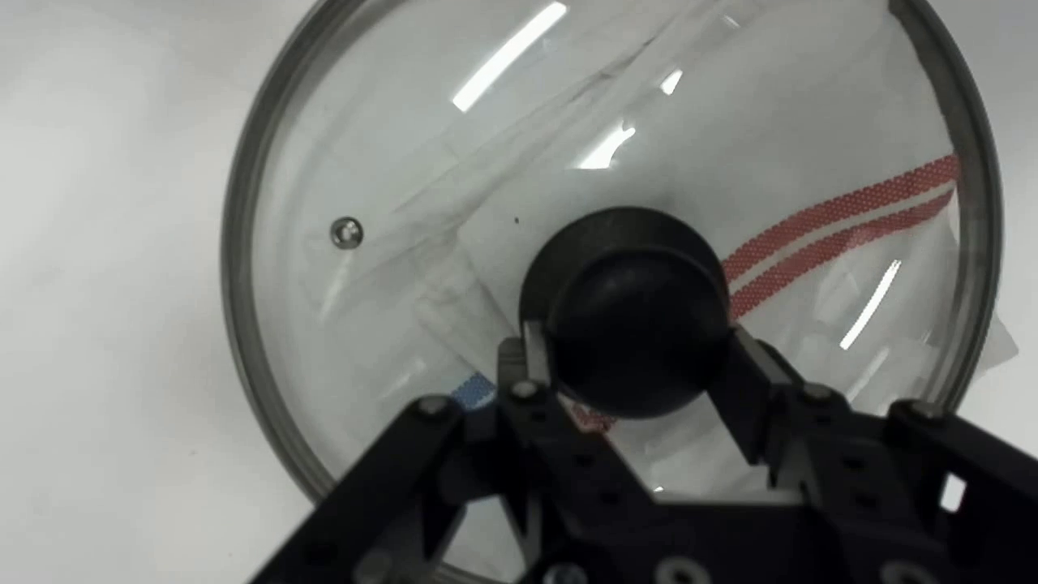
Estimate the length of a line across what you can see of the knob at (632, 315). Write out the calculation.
Actual size ≈ 6.2 cm
Edge pixels: (580, 219), (682, 406)
Size in the image = √((682 − 580)² + (406 − 219)²) = 213 px
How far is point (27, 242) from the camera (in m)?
0.208
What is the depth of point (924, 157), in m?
0.212
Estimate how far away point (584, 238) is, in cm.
17.2
